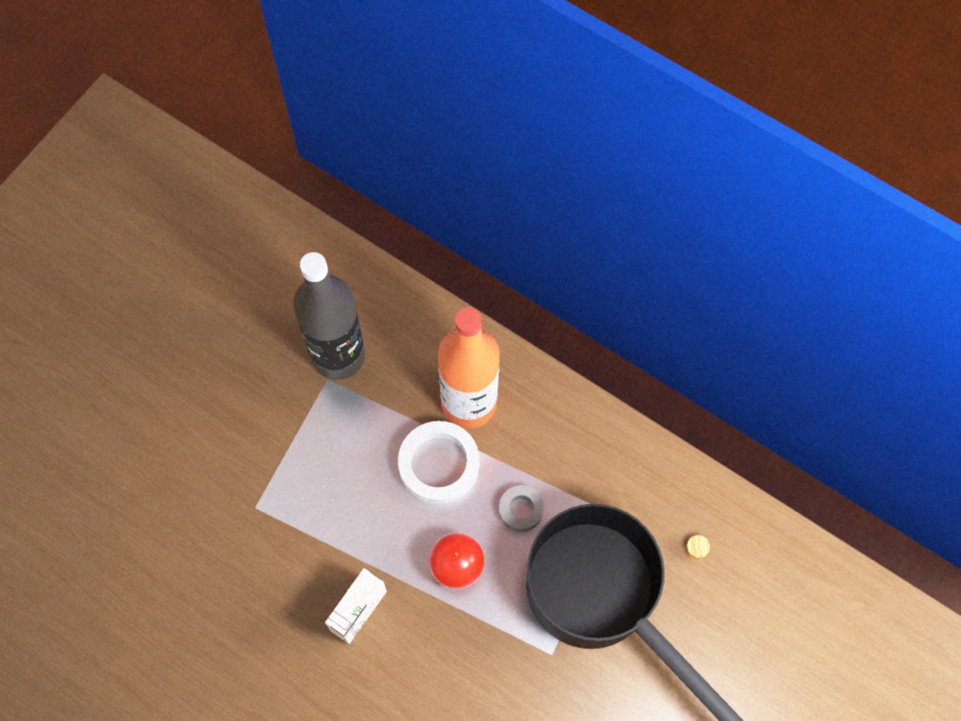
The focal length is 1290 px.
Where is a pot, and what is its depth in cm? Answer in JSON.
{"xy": [605, 589], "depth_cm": 167.1}
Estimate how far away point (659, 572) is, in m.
1.61
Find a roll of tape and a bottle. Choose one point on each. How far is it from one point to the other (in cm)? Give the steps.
Roll of tape: at (525, 495), depth: about 169.8 cm
Bottle: at (468, 372), depth: about 156.1 cm
Difference in the image plane: about 17.9 cm
Depth difference = 169.8 - 156.1 = 13.7 cm
Total distance = sqrt(difference in the image plane^2 + depth difference^2) = sqrt(17.9^2 + 13.7^2) = 22.5 cm
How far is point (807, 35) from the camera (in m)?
2.87
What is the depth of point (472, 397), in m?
1.63
